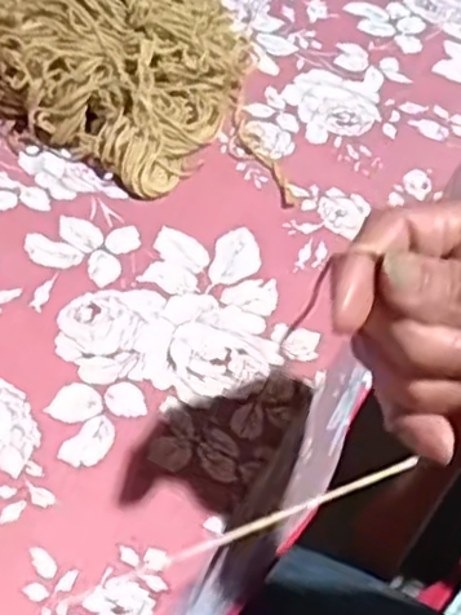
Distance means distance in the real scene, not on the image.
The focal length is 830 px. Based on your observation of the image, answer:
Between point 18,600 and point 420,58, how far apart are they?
0.430 meters

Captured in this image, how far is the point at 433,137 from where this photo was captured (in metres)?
0.534

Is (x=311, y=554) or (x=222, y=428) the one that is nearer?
(x=222, y=428)

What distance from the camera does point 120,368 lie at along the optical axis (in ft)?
1.411

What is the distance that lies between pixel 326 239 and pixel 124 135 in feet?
0.439

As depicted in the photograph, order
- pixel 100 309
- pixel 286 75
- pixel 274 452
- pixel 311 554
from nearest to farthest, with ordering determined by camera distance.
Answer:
pixel 274 452 < pixel 100 309 < pixel 286 75 < pixel 311 554

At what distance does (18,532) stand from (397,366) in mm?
200

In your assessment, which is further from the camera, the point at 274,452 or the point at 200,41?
the point at 200,41

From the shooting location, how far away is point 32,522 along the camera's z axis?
38.3cm

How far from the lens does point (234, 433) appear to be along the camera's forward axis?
411 mm

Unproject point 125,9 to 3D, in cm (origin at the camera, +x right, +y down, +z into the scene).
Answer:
(-6.4, -18.2, 50.3)

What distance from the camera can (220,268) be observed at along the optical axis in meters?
0.467

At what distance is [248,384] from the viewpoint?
16.79 inches

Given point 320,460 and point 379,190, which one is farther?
point 320,460

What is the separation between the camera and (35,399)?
420 mm

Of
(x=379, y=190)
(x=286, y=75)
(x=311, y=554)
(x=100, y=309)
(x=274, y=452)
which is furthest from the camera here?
(x=311, y=554)

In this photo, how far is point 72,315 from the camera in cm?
44.6

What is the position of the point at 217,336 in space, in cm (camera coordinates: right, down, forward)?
(-0.7, 1.5, 44.1)

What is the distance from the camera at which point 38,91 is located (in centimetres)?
49.1

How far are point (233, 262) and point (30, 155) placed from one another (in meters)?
0.147

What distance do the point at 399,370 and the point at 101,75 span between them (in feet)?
0.960

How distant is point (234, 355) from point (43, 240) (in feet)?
0.431

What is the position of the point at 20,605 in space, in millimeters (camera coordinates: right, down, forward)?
(-91, 129, 364)
